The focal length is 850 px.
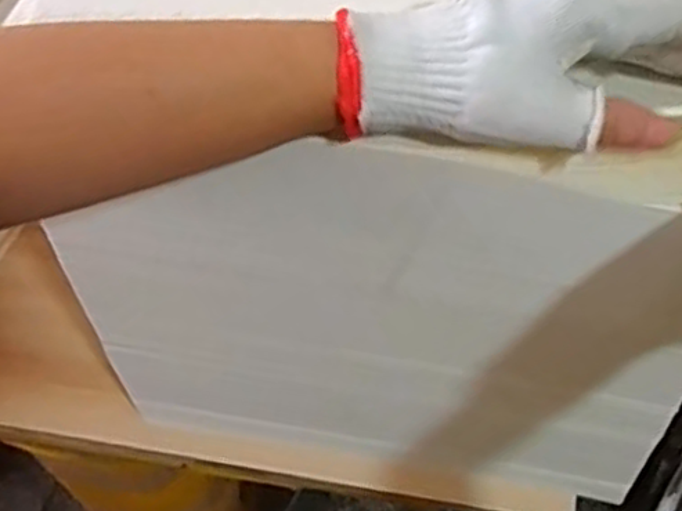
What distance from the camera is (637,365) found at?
464mm

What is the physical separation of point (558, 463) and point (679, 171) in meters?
0.314

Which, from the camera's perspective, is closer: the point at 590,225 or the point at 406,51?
the point at 406,51

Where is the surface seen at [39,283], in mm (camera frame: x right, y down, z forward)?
(-251, 23, 762)

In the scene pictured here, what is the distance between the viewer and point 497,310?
0.452 m

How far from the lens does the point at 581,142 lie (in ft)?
1.040

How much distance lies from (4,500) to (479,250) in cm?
127.5

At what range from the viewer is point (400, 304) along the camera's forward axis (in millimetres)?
470

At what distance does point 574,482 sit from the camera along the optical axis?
604 mm

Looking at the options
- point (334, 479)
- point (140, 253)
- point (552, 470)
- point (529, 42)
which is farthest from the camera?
point (334, 479)

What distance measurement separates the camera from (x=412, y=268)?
1.434 ft

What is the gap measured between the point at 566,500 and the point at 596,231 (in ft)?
1.041

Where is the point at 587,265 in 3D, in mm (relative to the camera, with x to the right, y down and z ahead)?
(119, 5, 401)

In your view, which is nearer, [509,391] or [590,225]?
[590,225]

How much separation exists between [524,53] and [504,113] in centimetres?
2.4

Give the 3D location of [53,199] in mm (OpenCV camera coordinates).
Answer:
(-111, -22, 352)

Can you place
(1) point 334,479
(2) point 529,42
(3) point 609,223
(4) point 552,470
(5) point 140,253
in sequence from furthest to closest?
(1) point 334,479
(4) point 552,470
(5) point 140,253
(3) point 609,223
(2) point 529,42

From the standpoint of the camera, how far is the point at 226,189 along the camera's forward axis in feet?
1.388

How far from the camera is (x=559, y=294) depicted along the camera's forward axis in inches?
16.72

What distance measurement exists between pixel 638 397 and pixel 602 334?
0.222 ft

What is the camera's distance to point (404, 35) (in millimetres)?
328

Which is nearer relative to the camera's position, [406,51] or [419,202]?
[406,51]

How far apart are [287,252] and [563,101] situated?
0.194 metres
